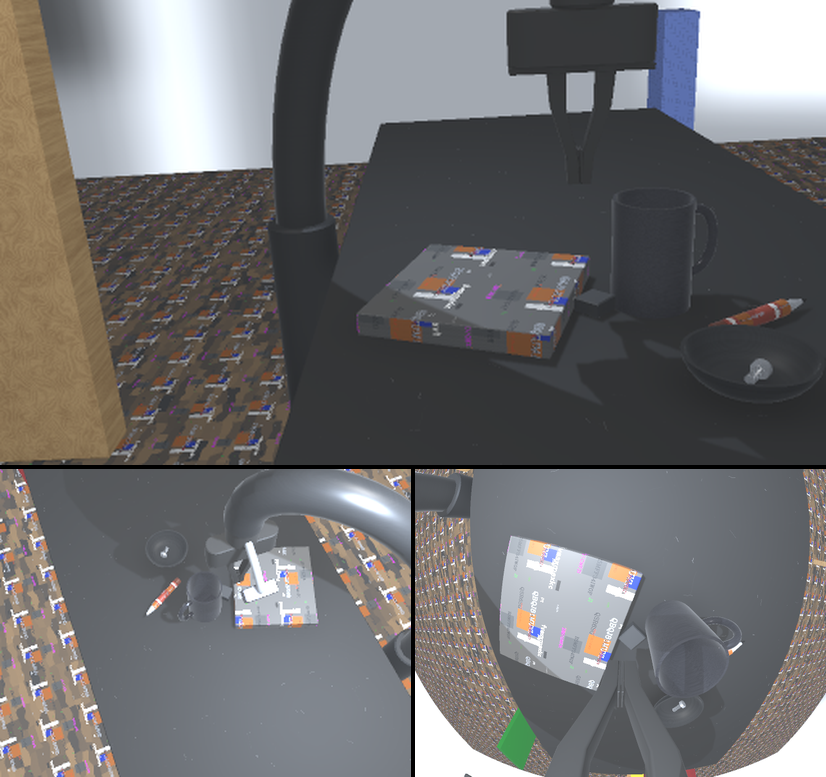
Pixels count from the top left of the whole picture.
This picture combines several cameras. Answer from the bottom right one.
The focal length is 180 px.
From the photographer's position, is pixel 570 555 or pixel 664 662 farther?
pixel 664 662

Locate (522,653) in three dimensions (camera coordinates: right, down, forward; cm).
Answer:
(-15.8, 4.9, 25.1)

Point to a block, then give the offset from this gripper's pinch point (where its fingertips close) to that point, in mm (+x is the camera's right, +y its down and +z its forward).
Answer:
[631, 636], offset (14, -17, 107)

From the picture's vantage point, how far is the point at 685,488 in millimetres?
173

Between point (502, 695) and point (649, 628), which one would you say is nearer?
point (649, 628)

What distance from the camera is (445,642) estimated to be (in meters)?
1.41

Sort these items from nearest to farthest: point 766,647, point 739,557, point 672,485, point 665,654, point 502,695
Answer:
point 665,654, point 672,485, point 739,557, point 766,647, point 502,695

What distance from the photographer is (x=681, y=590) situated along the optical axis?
22.8cm

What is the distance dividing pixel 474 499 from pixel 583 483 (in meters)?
0.20

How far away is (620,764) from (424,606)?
2.71 metres

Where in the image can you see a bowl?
[680, 714]

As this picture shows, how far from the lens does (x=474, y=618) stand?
1.26 meters

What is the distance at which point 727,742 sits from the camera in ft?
1.29

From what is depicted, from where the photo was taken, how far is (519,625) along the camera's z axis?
23.2 cm

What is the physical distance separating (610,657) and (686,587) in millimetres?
153

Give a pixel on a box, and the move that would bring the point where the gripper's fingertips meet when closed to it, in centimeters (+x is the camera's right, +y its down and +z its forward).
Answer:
[563,609], offset (-7.5, -5.2, 8.7)

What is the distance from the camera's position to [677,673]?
198 millimetres

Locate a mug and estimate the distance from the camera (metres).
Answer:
(691, 657), 0.217 metres

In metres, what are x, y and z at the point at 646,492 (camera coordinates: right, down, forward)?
(0.033, -0.165, 0.179)

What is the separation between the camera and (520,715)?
1381mm

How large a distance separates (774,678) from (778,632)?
13.7 cm
